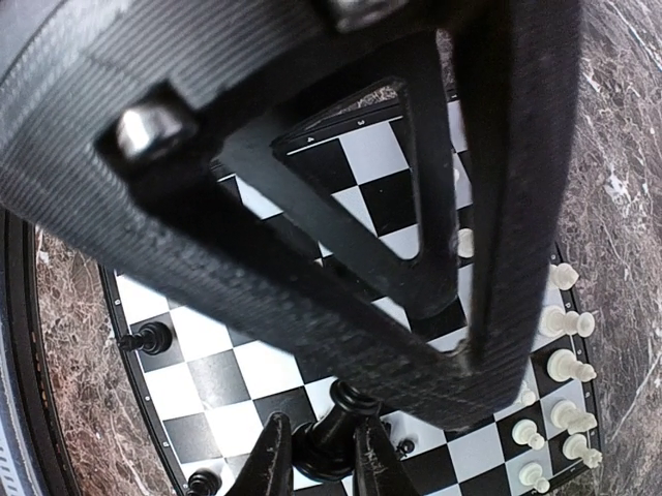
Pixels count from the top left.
From the lens, the spot at pixel (x=618, y=259) is about 19 cm away.
Depth-wise, of the spot at pixel (x=463, y=459) and the spot at pixel (x=284, y=38), the nearer is the spot at pixel (x=284, y=38).
Of the spot at pixel (x=259, y=355) and the spot at pixel (x=428, y=143), the one nearer the lens is the spot at pixel (x=428, y=143).
